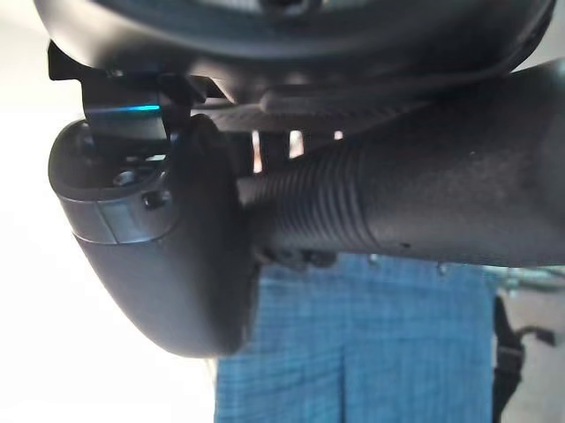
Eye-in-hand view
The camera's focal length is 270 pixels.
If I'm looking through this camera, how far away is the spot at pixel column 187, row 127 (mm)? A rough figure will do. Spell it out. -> sixty-one millimetres
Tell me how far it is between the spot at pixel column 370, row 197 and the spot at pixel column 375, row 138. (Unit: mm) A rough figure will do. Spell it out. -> fifteen millimetres
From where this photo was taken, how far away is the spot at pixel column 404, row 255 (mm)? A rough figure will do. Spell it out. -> sixty-six millimetres
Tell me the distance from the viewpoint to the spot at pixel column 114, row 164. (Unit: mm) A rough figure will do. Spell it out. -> sixty-one millimetres
